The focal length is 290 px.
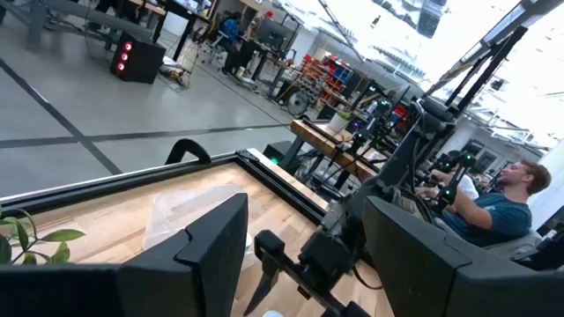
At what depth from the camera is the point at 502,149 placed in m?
4.366

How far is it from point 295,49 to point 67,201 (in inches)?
208.05

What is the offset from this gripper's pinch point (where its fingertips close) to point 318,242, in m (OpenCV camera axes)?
(0.035, 0.088, 0.265)

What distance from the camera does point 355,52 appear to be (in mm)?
4991

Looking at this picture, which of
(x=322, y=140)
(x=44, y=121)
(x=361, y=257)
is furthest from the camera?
(x=44, y=121)

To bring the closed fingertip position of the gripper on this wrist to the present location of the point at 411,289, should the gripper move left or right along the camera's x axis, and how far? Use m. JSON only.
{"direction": "right", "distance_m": 0.023}

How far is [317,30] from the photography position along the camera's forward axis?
512.0 centimetres

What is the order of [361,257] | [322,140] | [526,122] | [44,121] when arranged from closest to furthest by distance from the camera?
[361,257] < [322,140] < [44,121] < [526,122]

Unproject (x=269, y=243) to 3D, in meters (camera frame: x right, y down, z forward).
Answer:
(-0.021, 0.117, 0.403)

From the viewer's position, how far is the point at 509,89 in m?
4.245

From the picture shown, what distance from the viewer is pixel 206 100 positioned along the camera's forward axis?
429.1cm

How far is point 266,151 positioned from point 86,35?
2.918m

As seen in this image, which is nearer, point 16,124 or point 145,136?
point 16,124

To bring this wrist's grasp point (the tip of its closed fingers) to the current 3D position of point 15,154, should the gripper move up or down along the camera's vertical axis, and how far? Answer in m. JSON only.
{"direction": "up", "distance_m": 0.056}

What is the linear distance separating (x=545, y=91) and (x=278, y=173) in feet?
16.305

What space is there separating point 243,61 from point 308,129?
12.301 ft

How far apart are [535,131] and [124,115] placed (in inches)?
215.54

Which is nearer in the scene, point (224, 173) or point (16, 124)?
point (224, 173)

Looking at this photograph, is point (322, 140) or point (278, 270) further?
point (322, 140)

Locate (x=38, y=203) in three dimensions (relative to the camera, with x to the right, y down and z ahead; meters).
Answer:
(-0.339, 0.059, 0.390)

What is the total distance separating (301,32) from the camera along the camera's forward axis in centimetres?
516.6

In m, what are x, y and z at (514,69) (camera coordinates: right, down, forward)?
(3.358, -1.339, 4.112)

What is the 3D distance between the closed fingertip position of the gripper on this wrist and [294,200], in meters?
0.710

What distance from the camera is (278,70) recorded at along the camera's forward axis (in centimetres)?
517.0

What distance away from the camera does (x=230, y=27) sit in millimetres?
4968

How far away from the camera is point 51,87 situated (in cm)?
246.3

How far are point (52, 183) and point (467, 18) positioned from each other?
5.169 meters
